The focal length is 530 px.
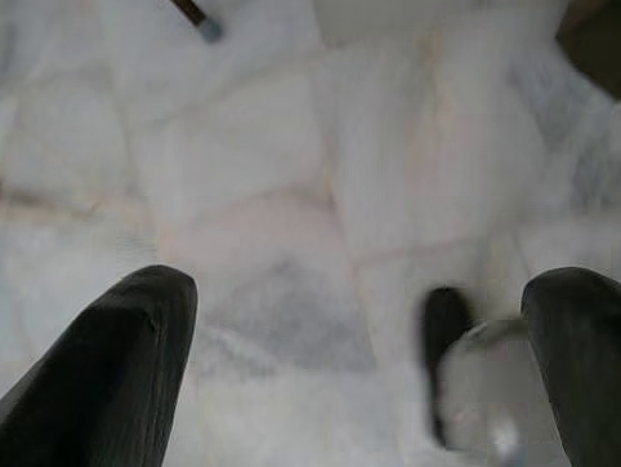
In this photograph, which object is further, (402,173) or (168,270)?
(402,173)

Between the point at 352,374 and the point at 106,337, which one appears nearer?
the point at 106,337

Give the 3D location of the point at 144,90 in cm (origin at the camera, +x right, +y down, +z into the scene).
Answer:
(-21.8, -18.7, 69.6)

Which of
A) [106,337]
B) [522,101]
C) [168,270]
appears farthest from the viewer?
[522,101]

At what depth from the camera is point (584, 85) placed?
1.983 ft

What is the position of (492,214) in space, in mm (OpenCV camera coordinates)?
(222, -22, 623)

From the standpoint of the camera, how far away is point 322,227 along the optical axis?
657 mm

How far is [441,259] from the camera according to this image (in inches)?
24.93

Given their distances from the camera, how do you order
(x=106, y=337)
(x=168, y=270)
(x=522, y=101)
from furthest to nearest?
(x=522, y=101)
(x=168, y=270)
(x=106, y=337)

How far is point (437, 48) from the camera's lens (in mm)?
632

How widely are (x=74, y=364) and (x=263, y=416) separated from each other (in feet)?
2.115

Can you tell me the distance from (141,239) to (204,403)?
9.24 inches

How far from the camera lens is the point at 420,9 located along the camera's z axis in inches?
24.95

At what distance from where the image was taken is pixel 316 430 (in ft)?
2.162

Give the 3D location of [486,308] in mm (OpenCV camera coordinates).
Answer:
(217, 93, 624)

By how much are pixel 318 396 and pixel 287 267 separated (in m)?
0.172

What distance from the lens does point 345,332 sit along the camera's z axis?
0.652 meters

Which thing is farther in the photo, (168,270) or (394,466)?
(394,466)

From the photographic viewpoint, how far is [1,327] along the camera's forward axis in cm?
73.7

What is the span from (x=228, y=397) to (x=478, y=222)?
1.288 feet

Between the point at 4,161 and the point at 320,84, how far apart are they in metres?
0.456

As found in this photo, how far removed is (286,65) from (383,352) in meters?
0.383

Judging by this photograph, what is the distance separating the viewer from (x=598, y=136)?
0.602m
